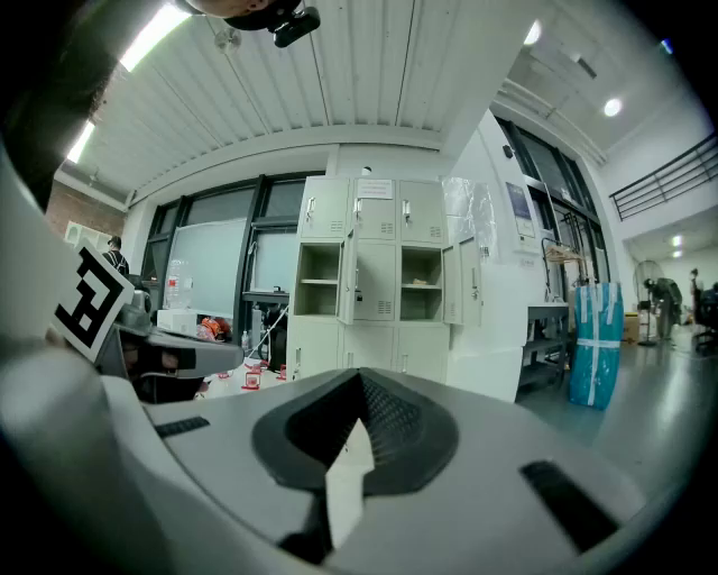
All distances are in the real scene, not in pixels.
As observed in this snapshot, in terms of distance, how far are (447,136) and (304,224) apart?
1.695m

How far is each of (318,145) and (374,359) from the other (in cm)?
209.9

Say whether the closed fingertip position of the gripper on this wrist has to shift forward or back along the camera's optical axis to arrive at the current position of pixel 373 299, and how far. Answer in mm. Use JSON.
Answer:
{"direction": "forward", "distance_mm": 780}

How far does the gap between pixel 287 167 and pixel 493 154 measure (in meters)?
2.563

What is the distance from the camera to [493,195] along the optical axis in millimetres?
1408

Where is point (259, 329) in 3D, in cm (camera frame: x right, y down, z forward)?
(-114.0, 53.2, 176.1)

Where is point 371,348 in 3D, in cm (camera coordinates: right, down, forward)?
(7.2, 34.3, 85.4)

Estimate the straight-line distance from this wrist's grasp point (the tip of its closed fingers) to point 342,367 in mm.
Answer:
841

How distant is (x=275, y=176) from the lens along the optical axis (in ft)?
6.004

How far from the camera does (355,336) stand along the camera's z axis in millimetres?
865

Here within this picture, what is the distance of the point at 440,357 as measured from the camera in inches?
32.91

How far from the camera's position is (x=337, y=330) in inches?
34.30

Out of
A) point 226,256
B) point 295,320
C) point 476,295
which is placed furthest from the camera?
point 226,256

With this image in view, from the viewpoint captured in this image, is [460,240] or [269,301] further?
[269,301]

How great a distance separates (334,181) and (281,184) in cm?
144.6

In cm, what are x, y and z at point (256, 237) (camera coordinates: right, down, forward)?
(-117.7, -53.4, 174.7)

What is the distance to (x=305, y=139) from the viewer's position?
1.456m

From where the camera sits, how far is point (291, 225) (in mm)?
1696

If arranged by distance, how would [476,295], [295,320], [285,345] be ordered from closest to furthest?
[476,295] → [295,320] → [285,345]

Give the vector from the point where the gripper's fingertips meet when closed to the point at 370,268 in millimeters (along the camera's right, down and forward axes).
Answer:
(75, -133, 800)

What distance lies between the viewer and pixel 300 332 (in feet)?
2.868

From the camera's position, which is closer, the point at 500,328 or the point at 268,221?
the point at 500,328

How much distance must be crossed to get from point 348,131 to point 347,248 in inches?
61.88

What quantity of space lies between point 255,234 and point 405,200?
1.673 m

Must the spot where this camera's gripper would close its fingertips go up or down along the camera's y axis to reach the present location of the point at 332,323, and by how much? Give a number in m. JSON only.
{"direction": "down", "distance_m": 0.161}

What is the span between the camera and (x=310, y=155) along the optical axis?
1574 millimetres

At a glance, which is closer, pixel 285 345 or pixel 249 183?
pixel 285 345
